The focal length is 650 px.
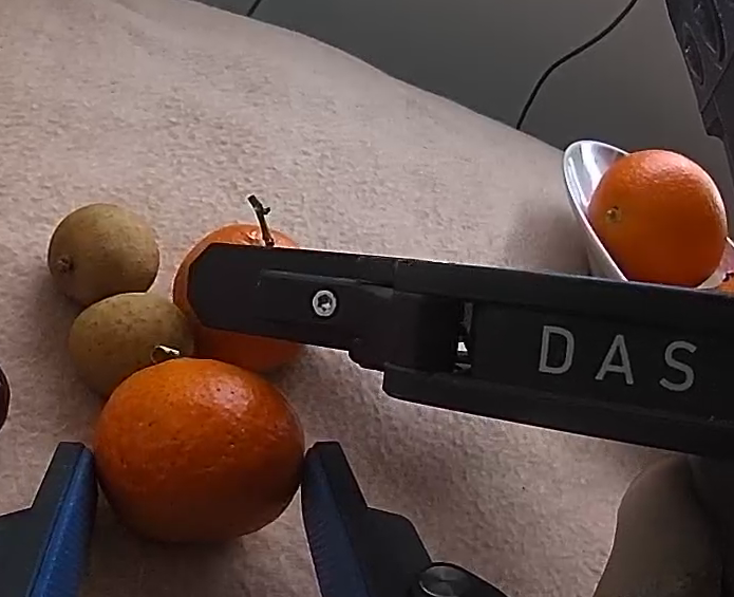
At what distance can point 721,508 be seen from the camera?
0.092 m

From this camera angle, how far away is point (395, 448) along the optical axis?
16.9 cm

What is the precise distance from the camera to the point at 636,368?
7.2cm

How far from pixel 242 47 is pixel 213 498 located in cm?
22.8

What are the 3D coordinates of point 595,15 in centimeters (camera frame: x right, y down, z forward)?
(19.8, -22.3, 47.3)

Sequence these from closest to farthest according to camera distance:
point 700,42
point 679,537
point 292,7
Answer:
point 679,537 → point 700,42 → point 292,7

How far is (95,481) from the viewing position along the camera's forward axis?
0.359ft

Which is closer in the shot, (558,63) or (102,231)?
(102,231)

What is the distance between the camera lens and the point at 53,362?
0.440 feet

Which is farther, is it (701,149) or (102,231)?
(701,149)

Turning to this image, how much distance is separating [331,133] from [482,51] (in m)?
0.280

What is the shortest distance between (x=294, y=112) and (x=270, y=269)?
0.145m

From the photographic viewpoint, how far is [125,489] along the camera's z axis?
0.345ft

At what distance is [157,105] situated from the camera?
0.719 ft

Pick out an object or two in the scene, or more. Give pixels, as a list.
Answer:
- plate (583, 183)

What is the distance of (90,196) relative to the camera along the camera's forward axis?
6.85 inches

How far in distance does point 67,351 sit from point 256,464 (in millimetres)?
59

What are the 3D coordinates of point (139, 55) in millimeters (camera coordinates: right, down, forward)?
(-87, -98, 235)
